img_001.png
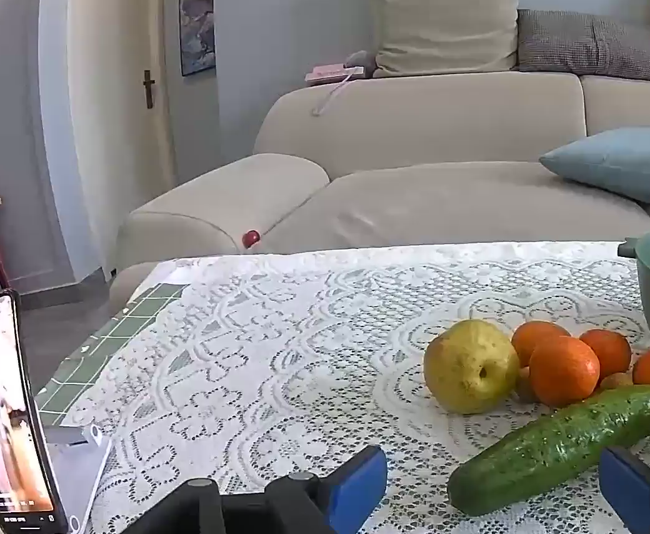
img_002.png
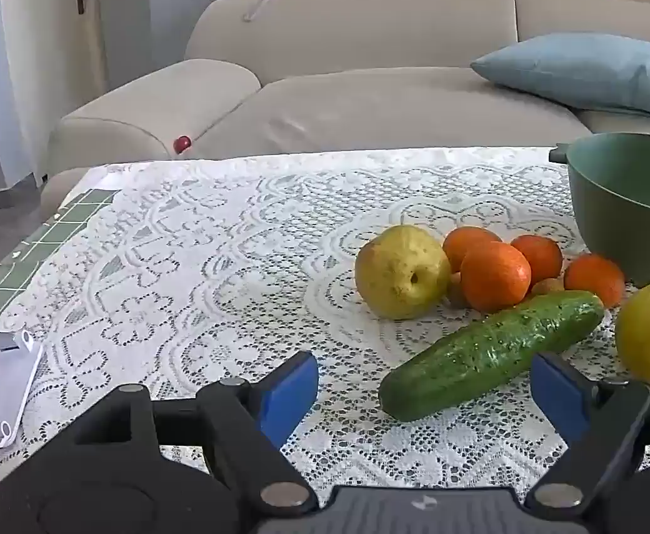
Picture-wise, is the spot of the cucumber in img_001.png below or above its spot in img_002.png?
below
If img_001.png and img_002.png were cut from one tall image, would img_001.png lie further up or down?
up
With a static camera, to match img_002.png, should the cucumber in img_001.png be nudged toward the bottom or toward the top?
toward the top
